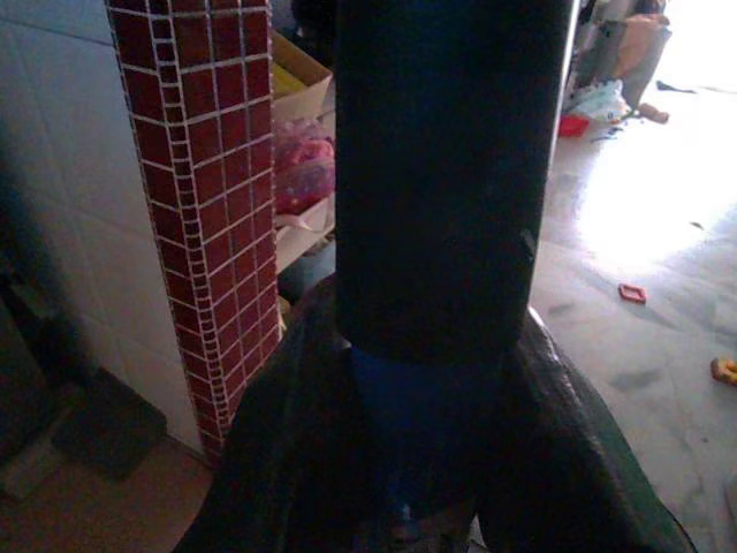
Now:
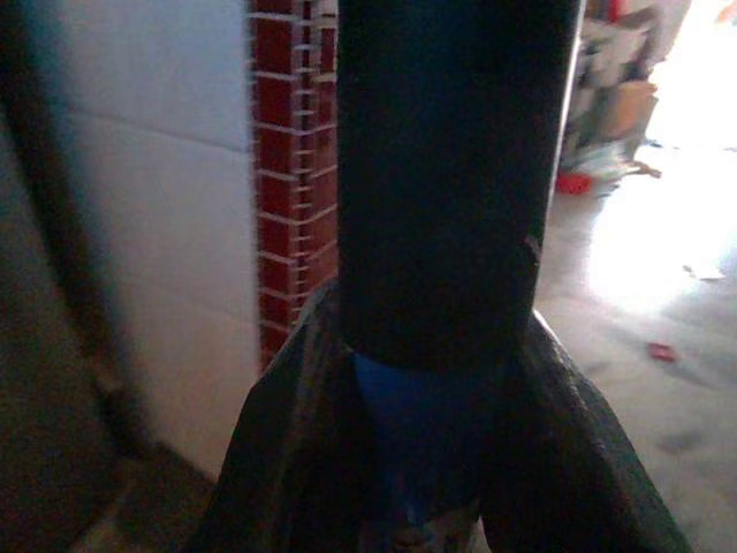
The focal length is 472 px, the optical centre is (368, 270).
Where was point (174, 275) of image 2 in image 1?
[78, 192]
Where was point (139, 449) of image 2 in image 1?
[83, 375]
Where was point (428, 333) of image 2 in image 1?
on the gripper
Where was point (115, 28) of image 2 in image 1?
out of view
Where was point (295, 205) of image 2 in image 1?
[162, 103]
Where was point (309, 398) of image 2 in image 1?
on the gripper
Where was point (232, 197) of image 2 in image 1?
[110, 99]
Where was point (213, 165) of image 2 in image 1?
[86, 62]
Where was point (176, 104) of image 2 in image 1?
out of view
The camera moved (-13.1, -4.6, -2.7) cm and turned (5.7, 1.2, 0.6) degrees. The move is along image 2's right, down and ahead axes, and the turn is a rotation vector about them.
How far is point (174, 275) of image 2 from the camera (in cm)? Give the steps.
Same point in image 1: (78, 192)
Lens distortion: small
With the camera's turn undone = (78, 192) rotated by (-5.7, -1.2, -0.6) degrees = (67, 242)
Shift in x = 67 − 174 = -107 px
Pixels from centre = 67 − 368 = -301 px
Depth = (focal length × move right − pixels from centre × move ahead) ÷ shift = (472 × (-13.1) − (-301) × (-2.7)) ÷ (-107) = (-6183.2 − 812.7) ÷ (-107) = -6995.9 ÷ (-107) = 65.4 cm
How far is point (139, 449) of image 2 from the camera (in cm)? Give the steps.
Same point in image 1: (83, 375)
Lens distortion: small
With the camera's turn undone = (83, 375) rotated by (-5.7, -1.2, -0.6) degrees = (62, 431)
Shift in x = 62 − 139 = -77 px
Pixels from centre = 62 − 368 = -306 px
Depth = (focal length × move right − pixels from centre × move ahead) ÷ shift = (472 × (-13.1) − (-306) × (-2.7)) ÷ (-77) = (-6183.2 − 826.2) ÷ (-77) = -7009.4 ÷ (-77) = 91.0 cm
